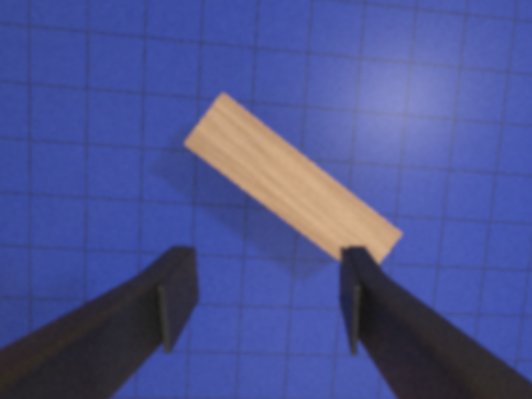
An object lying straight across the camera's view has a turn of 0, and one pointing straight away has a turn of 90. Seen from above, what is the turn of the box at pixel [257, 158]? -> 37 degrees
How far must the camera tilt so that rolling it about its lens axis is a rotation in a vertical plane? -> 84 degrees
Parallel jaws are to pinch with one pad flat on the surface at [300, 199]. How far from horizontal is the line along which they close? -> 90 degrees
